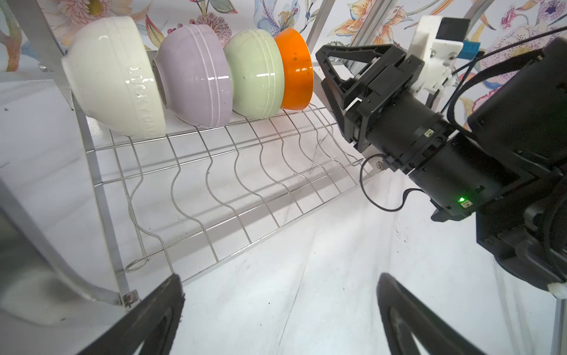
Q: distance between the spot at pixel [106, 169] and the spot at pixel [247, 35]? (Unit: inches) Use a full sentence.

The distance of the spot at pixel [106, 169] from the spot at pixel [247, 35] is about 9.3 in.

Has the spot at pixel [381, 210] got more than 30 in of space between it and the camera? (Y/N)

N

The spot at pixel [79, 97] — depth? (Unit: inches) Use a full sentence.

In camera coordinates, the spot at pixel [79, 97] has a depth of 7.1 in.

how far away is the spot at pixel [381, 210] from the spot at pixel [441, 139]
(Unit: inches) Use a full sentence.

Taking depth into account, the spot at pixel [441, 139] and the spot at pixel [381, 210] are 8.6 in apart.

